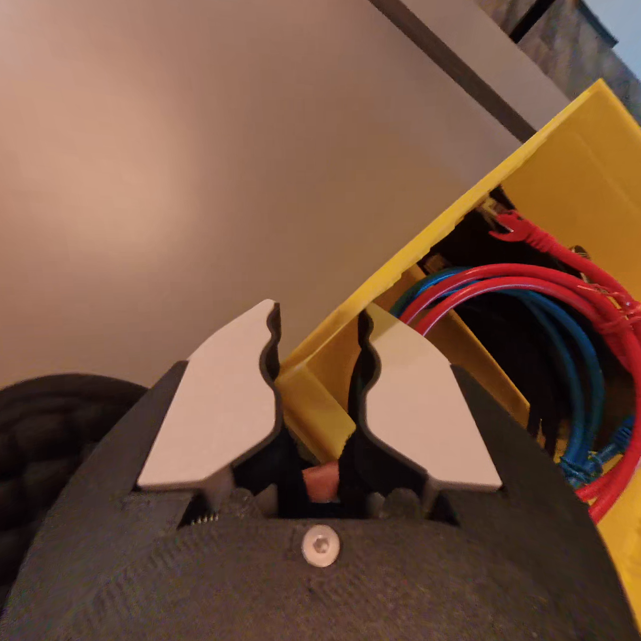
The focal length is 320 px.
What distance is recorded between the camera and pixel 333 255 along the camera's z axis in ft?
0.702

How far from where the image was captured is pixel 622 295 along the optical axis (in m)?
0.167

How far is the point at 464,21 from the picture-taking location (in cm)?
40.2

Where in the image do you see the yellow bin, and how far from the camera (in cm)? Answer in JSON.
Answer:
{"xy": [582, 160], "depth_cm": 23.8}

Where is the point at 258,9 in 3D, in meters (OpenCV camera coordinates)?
(-0.049, -0.244, 0.253)

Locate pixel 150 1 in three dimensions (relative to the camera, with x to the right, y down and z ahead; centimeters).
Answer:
(-11.1, -21.0, 21.3)

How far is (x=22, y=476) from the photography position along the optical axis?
10.8cm

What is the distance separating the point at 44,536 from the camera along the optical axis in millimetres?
54

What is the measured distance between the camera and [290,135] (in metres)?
0.229

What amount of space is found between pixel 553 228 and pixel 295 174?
0.738 ft

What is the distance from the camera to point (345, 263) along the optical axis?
0.216 metres

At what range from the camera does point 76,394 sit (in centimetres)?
12.3

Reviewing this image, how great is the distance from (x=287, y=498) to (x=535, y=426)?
17.5 cm

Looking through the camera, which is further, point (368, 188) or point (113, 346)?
point (368, 188)

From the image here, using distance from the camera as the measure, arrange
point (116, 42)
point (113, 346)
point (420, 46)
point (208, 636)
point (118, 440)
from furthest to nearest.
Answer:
point (420, 46) → point (116, 42) → point (113, 346) → point (118, 440) → point (208, 636)

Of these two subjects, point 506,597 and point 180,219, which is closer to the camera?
point 506,597

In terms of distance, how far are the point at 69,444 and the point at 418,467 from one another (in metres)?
0.124

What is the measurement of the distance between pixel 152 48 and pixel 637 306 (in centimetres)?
31.6
